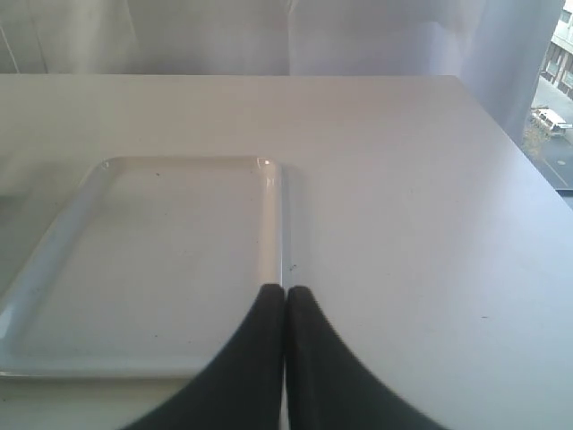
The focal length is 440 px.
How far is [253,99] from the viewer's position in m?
0.625

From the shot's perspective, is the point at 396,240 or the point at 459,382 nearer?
the point at 459,382

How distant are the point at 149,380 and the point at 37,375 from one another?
0.070 metres

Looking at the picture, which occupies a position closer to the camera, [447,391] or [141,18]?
[447,391]

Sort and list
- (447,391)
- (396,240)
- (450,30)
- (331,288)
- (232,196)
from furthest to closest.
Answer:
(450,30) > (232,196) > (396,240) > (331,288) > (447,391)

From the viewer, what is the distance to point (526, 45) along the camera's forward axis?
0.623 meters

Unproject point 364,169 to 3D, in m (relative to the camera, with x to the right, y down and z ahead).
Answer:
(0.086, -0.028, 0.476)

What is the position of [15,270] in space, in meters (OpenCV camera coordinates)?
(-0.217, 0.060, 0.359)

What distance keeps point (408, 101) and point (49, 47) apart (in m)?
0.548

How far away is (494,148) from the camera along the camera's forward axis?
0.512 meters

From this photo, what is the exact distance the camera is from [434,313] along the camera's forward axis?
0.322 metres

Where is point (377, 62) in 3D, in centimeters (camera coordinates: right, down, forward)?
(14.3, -20.8, 69.0)

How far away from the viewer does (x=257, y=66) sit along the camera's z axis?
27.51 inches

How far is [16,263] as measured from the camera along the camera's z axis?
1.197 ft

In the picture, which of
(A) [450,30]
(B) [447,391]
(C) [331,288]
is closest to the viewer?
(B) [447,391]

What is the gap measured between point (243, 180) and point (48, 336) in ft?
0.736

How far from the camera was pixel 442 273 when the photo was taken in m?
0.353

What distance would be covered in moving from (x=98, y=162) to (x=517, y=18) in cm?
57.6

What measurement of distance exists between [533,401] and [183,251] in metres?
0.270

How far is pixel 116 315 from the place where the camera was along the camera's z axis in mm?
320

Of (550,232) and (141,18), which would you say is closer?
(550,232)

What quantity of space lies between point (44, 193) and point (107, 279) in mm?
155

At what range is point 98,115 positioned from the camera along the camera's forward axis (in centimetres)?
58.9
